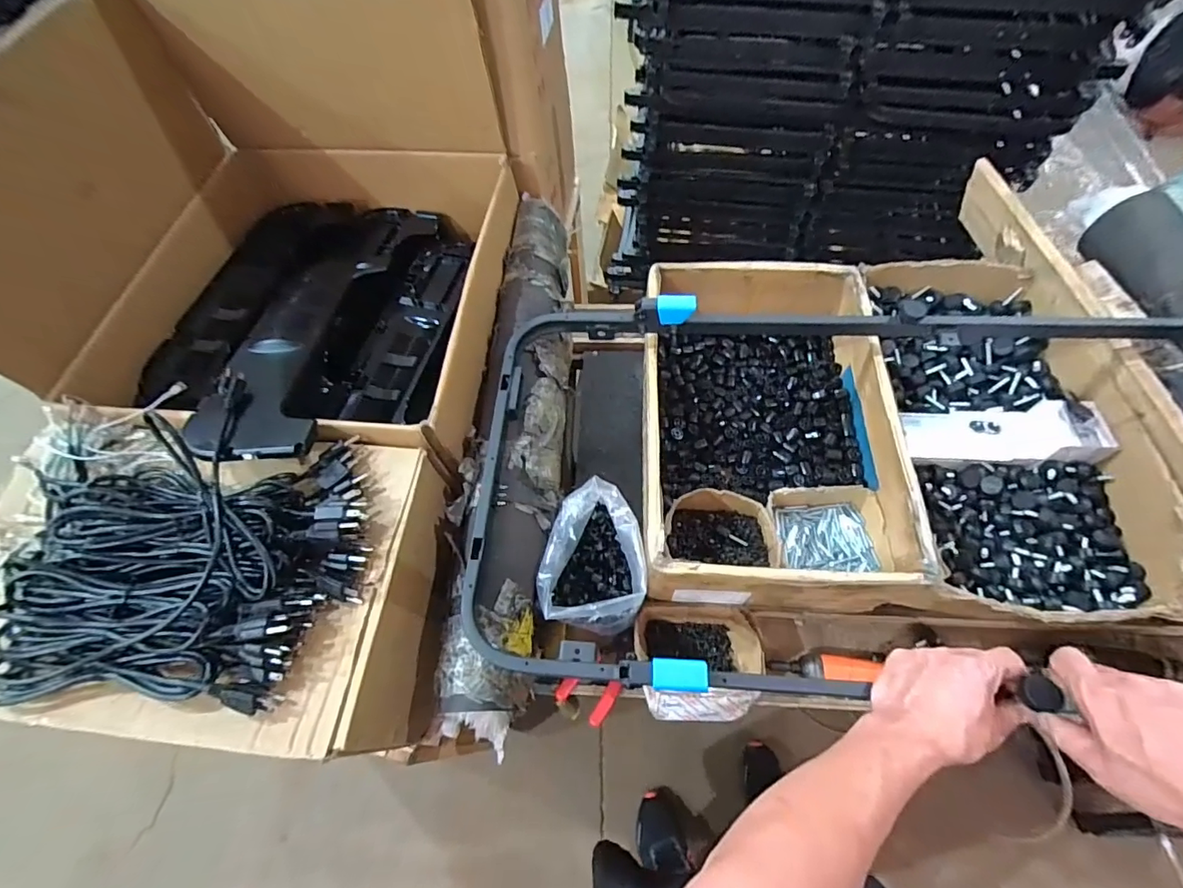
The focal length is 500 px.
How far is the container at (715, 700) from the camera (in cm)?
70.6
